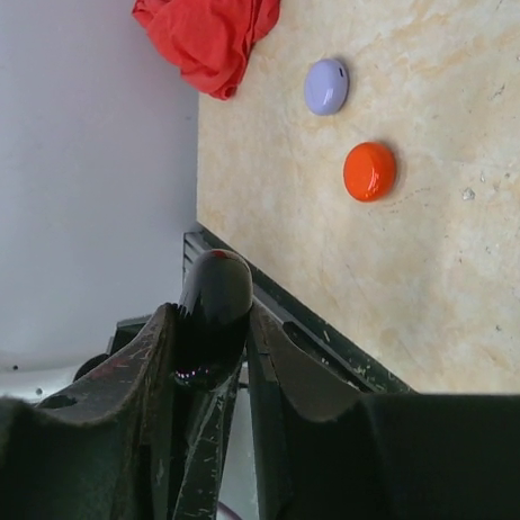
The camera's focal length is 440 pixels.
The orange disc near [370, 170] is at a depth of 34.9 cm.
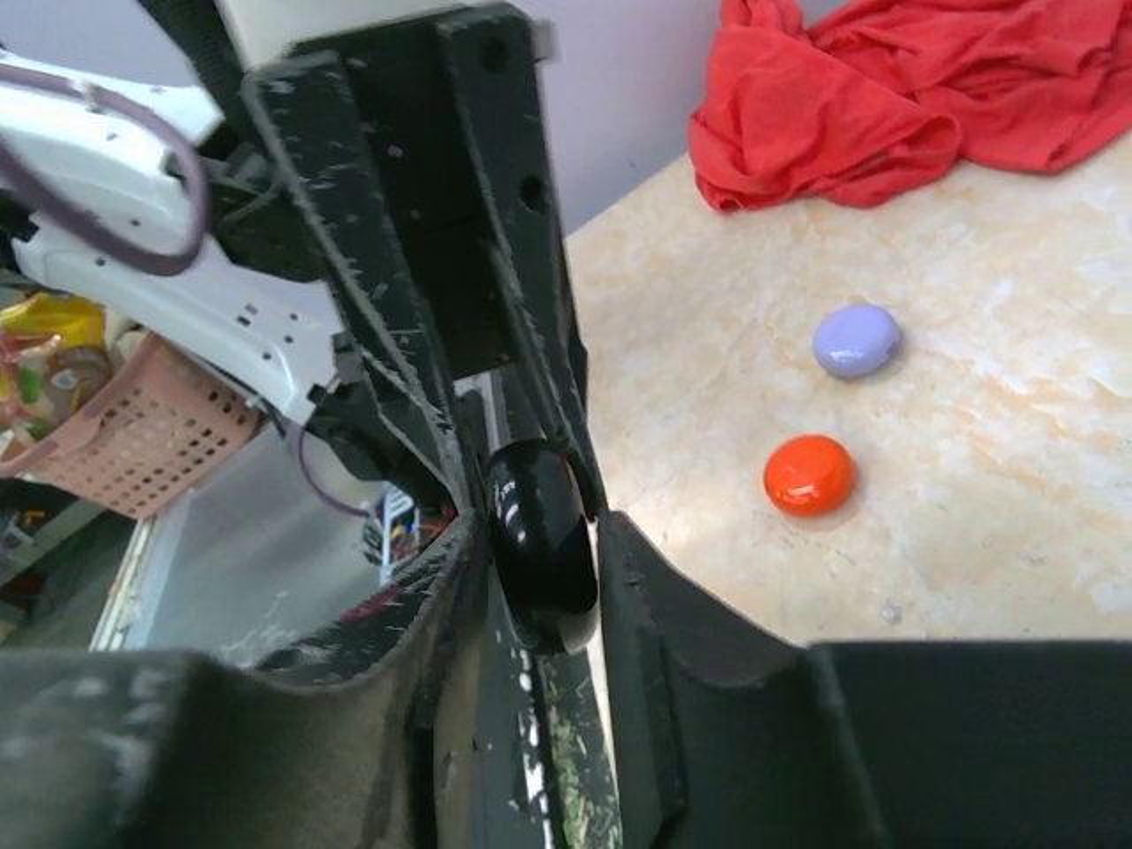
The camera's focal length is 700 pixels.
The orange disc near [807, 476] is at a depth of 37.5 cm.
